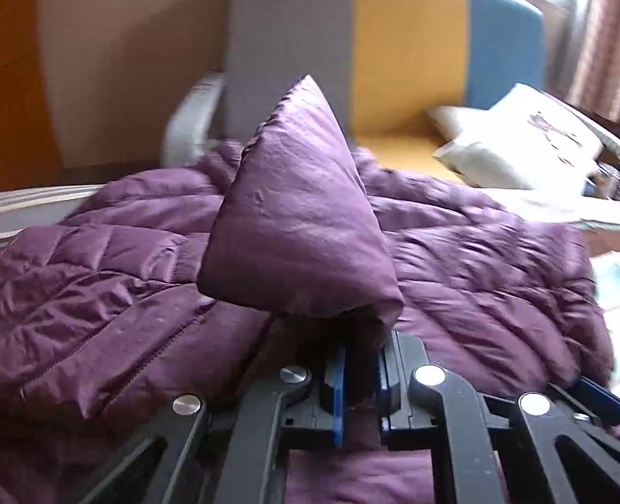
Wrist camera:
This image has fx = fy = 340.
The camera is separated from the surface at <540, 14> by 83.7 centimeters.
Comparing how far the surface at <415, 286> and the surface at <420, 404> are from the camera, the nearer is the surface at <420, 404>.
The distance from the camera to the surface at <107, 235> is 25.1 centimeters.
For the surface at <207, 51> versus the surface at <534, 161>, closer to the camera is the surface at <534, 161>.
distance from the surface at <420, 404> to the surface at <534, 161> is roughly 72.9 centimeters
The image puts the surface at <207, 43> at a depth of 108.5 centimeters.
